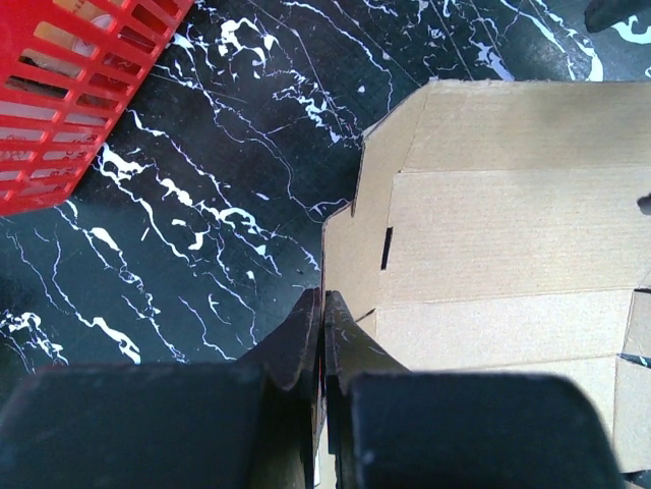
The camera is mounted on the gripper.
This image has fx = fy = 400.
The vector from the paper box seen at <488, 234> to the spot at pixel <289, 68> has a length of 17.6 centimetres.
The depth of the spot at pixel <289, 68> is 27.7 centimetres.
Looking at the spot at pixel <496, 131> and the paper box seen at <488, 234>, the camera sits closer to the spot at pixel <496, 131>.
